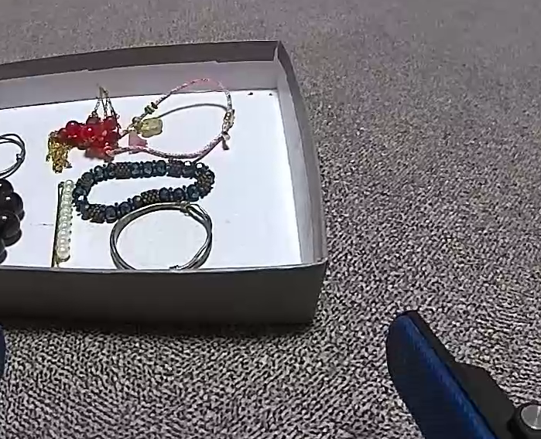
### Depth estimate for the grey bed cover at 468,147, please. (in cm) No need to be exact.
roughly 27 centimeters

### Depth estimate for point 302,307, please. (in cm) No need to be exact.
roughly 17 centimeters

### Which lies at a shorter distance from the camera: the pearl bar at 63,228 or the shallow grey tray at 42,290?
the shallow grey tray

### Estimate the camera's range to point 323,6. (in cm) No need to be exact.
roughly 47 centimeters

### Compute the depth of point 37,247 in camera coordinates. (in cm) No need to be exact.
roughly 20 centimeters

